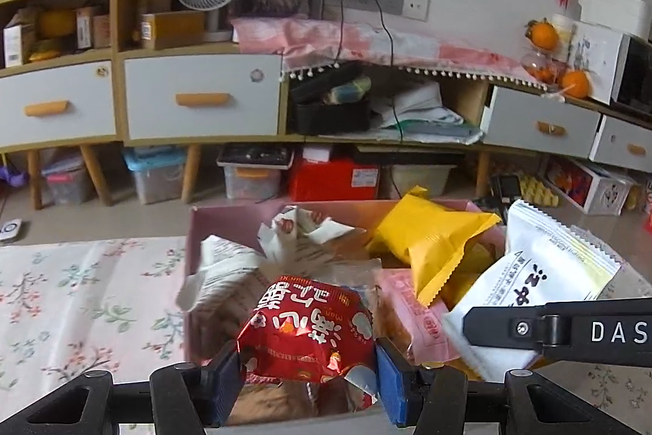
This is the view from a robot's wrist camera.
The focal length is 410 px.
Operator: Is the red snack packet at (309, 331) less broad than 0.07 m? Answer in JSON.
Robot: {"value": true}
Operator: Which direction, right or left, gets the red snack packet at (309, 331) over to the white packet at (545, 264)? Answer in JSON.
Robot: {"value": "right"}
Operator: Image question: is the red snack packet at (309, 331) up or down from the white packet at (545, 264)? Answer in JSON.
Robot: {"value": "down"}
